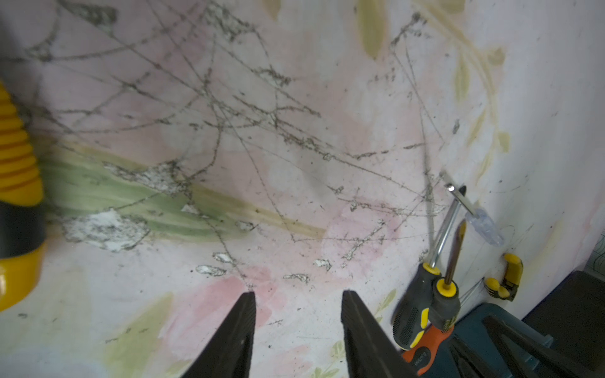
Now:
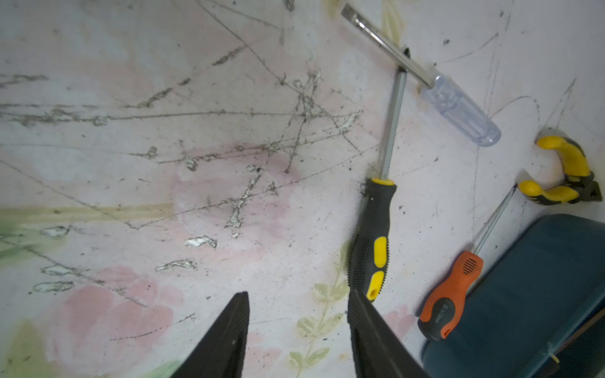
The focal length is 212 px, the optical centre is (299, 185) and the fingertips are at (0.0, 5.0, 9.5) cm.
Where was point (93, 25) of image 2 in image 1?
[366, 95]
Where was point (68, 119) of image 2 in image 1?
[312, 148]
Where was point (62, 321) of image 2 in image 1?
[194, 302]
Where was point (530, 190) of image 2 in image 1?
[493, 285]
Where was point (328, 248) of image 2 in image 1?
[383, 290]
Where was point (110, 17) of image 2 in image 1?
[377, 95]
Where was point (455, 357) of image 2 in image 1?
out of view
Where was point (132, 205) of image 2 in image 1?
[303, 223]
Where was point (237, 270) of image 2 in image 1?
[328, 292]
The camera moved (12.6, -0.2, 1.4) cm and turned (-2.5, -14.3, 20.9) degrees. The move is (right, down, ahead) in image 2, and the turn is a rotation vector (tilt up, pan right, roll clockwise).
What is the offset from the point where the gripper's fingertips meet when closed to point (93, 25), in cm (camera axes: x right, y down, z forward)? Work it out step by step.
Same point in image 1: (366, 95)
Lens distortion: small
With the camera's turn undone = (366, 95) rotated by (2.5, 14.3, -20.9) degrees = (386, 44)
Shift in x = 386 - 93 = 293 px
Pixels from centre = 386 - 299 = 87 px
Depth = (focal length * move right - pixels from centre * move ahead) / shift = (212 * 12.6 - 87 * 1.4) / 293 = (2671.2 - 121.8) / 293 = 2549.4 / 293 = 8.7 cm
Right of the camera ~ -8.5 cm
Down from the camera ~ -6.2 cm
From the fingertips = (right, down, depth) - fingertips = (-8.5, -6.2, 8.7) - (0.0, 5.0, 9.5) = (-8.5, -11.2, -0.8) cm
Would the fingertips close on that exact spot? no
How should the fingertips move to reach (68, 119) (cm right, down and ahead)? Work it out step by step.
Same point in image 1: (312, 148)
Lens distortion: small
With the camera's turn undone = (312, 148) rotated by (2.5, 14.3, -20.9) degrees = (349, 125)
Shift in x = 349 - 68 = 281 px
Pixels from centre = 349 - 299 = 50 px
Depth = (focal length * move right - pixels from centre * move ahead) / shift = (212 * 12.6 - 50 * 1.4) / 281 = (2671.2 - 70) / 281 = 2601.2 / 281 = 9.3 cm
Right of the camera ~ -10.2 cm
Down from the camera ~ -2.7 cm
From the fingertips = (right, down, depth) - fingertips = (-10.2, -2.7, 9.3) - (0.0, 5.0, 9.5) = (-10.2, -7.7, -0.2) cm
Would the fingertips close on that exact spot? no
